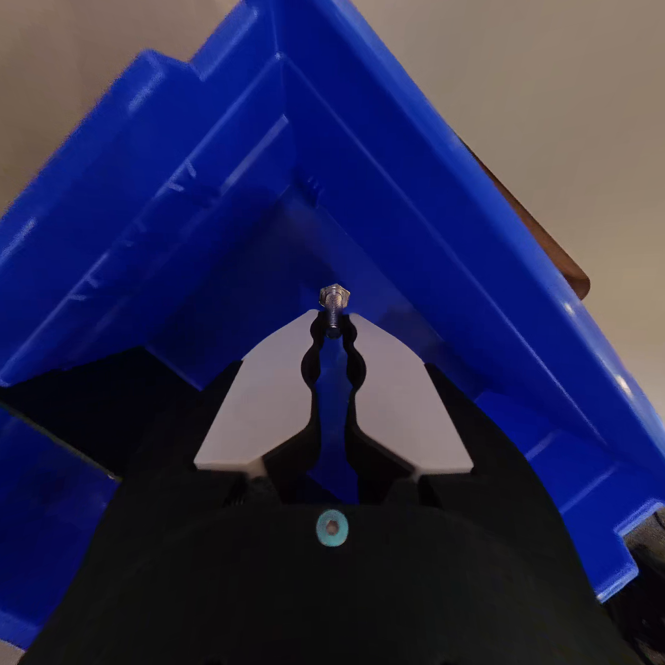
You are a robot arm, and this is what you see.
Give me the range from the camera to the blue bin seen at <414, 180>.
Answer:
The blue bin seen at <414, 180> sits about 7.9 centimetres away.
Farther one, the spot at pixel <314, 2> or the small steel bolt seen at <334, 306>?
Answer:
The small steel bolt seen at <334, 306> is more distant.
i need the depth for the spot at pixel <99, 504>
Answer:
Estimated at 17.8 centimetres.
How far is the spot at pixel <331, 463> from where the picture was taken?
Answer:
The camera is 19.4 centimetres from the spot at pixel <331, 463>.
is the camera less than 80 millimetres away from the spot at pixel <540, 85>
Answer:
No
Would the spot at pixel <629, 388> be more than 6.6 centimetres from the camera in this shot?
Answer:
Yes
